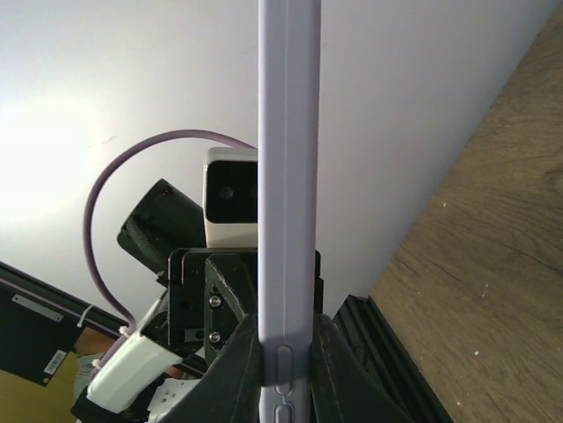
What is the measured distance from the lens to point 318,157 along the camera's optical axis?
0.657 m

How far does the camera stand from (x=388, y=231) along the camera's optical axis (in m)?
0.692

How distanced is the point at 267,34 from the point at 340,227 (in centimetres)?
63.6

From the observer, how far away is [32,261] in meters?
0.687

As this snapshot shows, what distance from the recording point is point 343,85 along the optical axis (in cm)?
63.0

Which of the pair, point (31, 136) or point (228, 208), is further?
point (31, 136)

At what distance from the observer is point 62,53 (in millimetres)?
585

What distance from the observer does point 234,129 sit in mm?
625

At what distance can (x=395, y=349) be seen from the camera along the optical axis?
491 millimetres

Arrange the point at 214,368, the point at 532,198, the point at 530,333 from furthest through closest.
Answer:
1. the point at 532,198
2. the point at 530,333
3. the point at 214,368

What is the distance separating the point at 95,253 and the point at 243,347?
704 mm

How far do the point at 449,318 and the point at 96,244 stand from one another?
2.061 feet

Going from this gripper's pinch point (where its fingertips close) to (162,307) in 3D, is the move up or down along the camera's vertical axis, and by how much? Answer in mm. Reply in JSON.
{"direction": "down", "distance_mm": 58}

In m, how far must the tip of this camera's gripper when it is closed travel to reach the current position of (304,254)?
0.032

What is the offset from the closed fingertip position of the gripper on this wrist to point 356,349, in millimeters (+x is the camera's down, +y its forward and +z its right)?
(198, 482, 128)

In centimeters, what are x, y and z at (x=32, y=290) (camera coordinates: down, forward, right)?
(16.3, 70.1, -50.9)

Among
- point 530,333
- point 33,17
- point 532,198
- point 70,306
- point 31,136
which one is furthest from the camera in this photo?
point 70,306

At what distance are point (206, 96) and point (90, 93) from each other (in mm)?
206

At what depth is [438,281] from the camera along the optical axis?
1.566 ft

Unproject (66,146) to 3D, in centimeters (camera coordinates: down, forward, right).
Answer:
(-11.9, 62.7, -39.4)

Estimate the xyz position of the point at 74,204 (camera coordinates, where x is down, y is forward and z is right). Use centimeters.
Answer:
(-1.3, 65.7, -39.7)

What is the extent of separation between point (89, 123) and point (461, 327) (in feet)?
2.190

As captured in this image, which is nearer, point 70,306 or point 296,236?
point 296,236

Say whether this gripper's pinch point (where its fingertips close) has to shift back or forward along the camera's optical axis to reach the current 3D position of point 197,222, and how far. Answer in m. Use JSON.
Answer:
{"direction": "forward", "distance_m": 0.197}

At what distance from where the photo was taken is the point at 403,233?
0.694 metres

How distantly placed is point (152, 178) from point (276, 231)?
0.621 metres

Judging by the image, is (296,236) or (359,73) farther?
(359,73)
